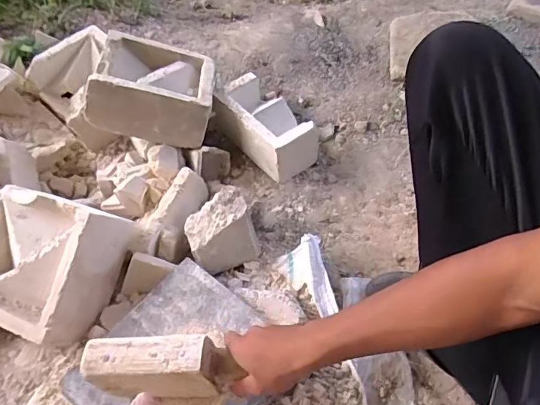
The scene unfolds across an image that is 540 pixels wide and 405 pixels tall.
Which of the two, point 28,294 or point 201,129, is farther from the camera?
point 201,129

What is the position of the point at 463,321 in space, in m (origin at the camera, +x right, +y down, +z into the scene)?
(0.171, 0.106, 0.401)

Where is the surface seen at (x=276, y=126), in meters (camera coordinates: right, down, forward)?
(0.018, -0.140, 0.900)

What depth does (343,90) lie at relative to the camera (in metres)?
1.046

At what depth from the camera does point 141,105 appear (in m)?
0.863

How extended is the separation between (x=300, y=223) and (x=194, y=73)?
1.235 feet

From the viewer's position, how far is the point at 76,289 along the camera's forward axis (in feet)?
2.436

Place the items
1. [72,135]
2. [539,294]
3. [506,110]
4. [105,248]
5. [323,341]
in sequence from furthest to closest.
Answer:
[72,135], [105,248], [323,341], [506,110], [539,294]

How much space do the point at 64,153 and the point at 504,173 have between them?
0.861 m

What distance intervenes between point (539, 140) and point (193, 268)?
0.521m

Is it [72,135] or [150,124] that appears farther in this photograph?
[72,135]

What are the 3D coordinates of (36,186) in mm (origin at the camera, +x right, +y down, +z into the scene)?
(-418, -27, 942)

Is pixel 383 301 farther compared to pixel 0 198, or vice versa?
pixel 0 198

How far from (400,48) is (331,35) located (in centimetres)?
21.6

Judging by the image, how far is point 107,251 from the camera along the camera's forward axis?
76.7cm

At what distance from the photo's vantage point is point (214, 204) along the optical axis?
0.803m

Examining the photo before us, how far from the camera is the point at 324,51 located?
1149 millimetres

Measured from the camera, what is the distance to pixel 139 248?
0.793 m

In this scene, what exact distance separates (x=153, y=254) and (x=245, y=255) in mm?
143

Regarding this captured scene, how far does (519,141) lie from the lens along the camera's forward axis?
1.429ft

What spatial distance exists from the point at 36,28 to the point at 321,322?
1.088 meters

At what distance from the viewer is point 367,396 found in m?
0.659

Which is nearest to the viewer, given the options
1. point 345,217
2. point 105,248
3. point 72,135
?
point 105,248
